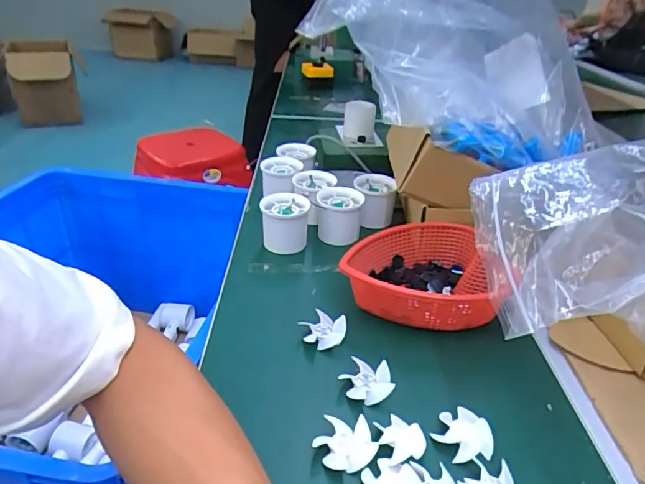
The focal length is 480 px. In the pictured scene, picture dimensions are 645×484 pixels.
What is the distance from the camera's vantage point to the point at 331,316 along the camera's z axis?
0.45 m

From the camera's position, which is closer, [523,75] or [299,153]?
[523,75]

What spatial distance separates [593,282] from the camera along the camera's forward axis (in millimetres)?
297

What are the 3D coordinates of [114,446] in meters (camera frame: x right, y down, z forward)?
(-0.129, 0.127, 0.301)

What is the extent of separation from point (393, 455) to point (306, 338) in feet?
0.44

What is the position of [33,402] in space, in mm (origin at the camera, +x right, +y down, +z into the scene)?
(-166, 92, 278)

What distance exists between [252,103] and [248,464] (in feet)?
5.43

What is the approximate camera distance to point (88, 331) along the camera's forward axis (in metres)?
0.30

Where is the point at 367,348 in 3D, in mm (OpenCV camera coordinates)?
(38, 91, 415)

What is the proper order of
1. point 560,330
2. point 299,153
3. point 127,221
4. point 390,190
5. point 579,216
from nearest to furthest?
point 579,216, point 560,330, point 390,190, point 299,153, point 127,221

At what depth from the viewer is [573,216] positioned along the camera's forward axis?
0.28m

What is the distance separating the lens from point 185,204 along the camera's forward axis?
90.4cm

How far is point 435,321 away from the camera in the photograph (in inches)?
17.22

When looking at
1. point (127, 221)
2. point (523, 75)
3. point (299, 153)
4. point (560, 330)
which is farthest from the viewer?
point (127, 221)

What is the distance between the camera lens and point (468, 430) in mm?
343

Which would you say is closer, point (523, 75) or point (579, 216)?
point (579, 216)

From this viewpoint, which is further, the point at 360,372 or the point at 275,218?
the point at 275,218

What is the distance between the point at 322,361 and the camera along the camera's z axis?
0.42 metres

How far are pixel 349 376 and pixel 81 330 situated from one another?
199 mm

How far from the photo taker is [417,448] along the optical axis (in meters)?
0.33

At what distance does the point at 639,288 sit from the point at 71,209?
3.091 feet

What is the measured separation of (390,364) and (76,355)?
0.761 feet

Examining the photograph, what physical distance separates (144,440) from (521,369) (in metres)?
0.29
